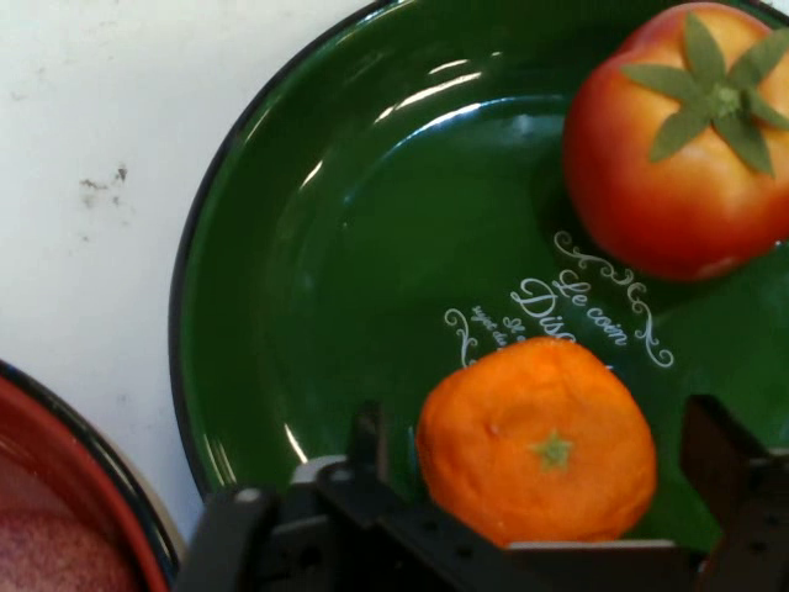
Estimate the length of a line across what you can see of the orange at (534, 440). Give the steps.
Real size ≈ 5.8 cm
Opposite edges: (417, 447), (649, 434)
Size in pixels = √((649 - 417)² + (447 - 434)²) = 232 px
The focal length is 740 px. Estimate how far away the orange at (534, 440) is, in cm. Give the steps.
Distance from the camera = focal length × real size / size in pixels = 740 × 5.8 / 232 = 18.5 cm
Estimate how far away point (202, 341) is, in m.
0.219
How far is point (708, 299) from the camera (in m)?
0.238
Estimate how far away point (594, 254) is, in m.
0.245
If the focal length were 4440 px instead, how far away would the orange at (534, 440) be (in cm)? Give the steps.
Distance from the camera = focal length × real size / size in pixels = 4440 × 5.8 / 232 = 111.0 cm
